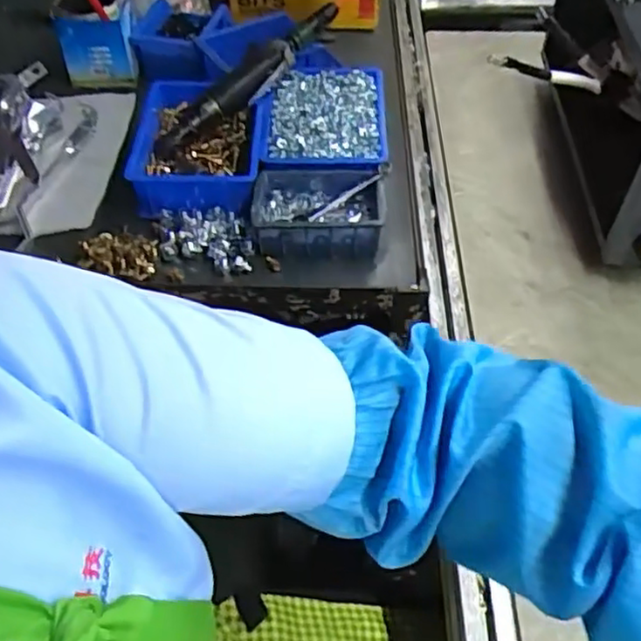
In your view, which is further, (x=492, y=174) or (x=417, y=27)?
(x=417, y=27)

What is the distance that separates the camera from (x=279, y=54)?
86.0 centimetres

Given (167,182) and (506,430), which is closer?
(506,430)

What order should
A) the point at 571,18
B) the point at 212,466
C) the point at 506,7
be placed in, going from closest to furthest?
the point at 212,466, the point at 571,18, the point at 506,7

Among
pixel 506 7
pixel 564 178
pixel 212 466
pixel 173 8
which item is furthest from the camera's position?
pixel 506 7

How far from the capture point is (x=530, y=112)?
0.976 m

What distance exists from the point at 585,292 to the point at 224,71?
53.6 cm

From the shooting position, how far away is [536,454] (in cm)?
27.6

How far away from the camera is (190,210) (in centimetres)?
79.6

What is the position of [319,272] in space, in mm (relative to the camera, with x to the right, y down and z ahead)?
(-1, -55, 768)

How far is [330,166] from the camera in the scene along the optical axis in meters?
0.783

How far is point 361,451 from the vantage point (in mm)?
303

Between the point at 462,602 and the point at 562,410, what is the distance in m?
0.310

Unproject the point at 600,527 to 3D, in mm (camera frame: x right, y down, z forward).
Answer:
(105, 78, 252)

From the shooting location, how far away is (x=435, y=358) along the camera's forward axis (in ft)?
1.031

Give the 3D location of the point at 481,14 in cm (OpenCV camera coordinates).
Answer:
(29.2, -55.4, 122.0)

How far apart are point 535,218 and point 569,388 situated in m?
0.585

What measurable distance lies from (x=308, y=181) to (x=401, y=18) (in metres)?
0.521

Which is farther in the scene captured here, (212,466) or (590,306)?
(590,306)

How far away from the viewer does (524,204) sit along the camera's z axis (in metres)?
0.843

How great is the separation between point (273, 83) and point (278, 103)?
4.3 cm

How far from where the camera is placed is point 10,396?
0.209m

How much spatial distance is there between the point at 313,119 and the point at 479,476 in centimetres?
63.2
